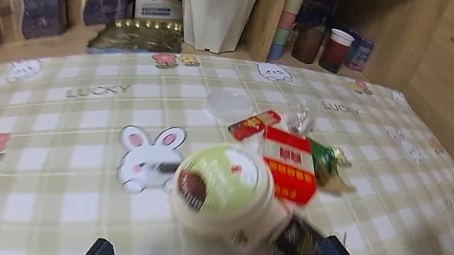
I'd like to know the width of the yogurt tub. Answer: 8.3cm
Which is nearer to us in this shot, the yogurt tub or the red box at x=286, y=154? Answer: The yogurt tub
